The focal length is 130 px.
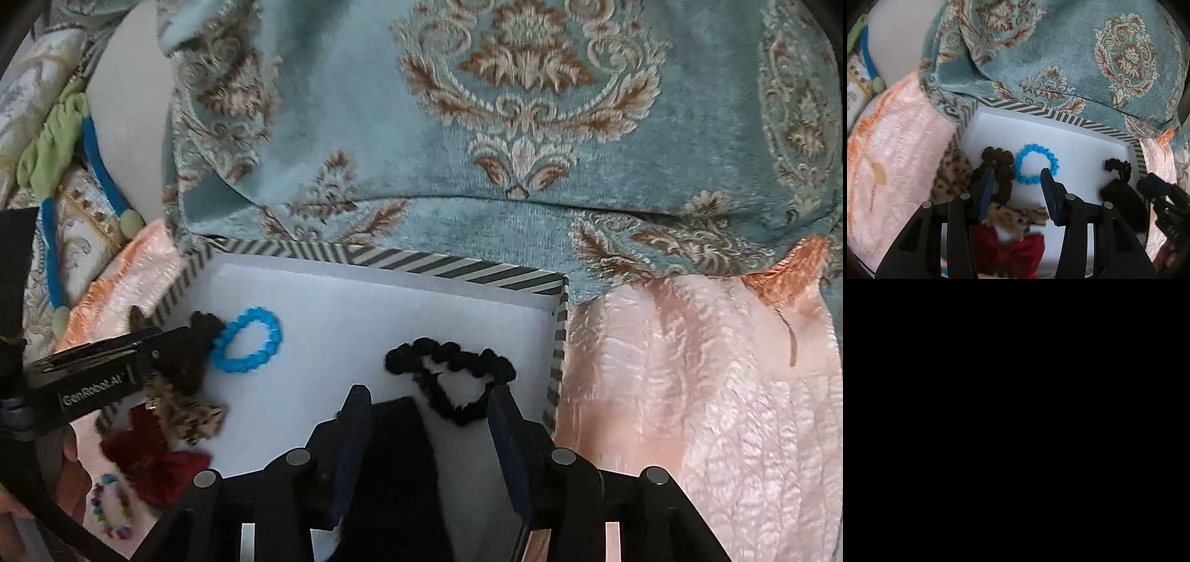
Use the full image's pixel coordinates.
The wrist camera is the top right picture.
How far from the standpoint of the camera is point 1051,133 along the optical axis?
0.698ft

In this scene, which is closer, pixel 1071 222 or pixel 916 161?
pixel 1071 222

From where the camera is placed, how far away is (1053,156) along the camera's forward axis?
18.6 cm

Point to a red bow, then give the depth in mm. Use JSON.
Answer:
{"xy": [1009, 250], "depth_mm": 108}

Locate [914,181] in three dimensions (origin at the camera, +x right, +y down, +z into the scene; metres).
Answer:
(-0.141, 0.057, 0.136)

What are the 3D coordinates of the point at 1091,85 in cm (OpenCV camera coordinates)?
(15.2, -11.3, 22.4)

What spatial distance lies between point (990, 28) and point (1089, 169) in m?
0.31

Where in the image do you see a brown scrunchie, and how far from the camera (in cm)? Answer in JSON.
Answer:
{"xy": [1000, 165], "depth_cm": 16.1}

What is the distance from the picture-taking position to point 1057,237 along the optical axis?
129mm

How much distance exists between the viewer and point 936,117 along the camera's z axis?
21.4 cm

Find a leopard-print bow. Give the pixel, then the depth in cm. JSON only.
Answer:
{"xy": [954, 172], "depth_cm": 11.5}

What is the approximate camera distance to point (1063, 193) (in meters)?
0.08

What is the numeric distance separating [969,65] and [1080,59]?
223mm

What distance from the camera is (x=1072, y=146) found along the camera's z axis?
20.4 cm

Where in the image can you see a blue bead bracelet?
(1036,163)

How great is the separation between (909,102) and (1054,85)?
0.33 meters

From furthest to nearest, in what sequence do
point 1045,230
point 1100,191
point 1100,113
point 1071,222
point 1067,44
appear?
point 1100,113
point 1067,44
point 1100,191
point 1045,230
point 1071,222

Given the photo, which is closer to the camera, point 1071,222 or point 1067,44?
point 1071,222

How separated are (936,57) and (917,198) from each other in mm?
256

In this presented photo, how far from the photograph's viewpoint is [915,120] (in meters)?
0.21

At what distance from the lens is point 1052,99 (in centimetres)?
23.5
